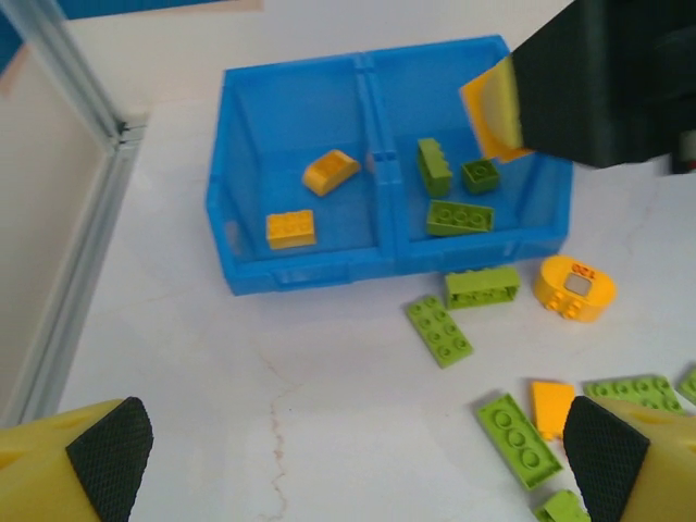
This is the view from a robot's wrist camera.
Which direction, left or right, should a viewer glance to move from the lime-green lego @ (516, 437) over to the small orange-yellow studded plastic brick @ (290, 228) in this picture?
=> Left.
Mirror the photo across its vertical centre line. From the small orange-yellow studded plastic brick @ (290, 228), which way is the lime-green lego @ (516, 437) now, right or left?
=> Left.
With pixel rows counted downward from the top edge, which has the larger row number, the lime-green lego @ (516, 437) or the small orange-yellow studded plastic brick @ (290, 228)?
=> The lime-green lego.
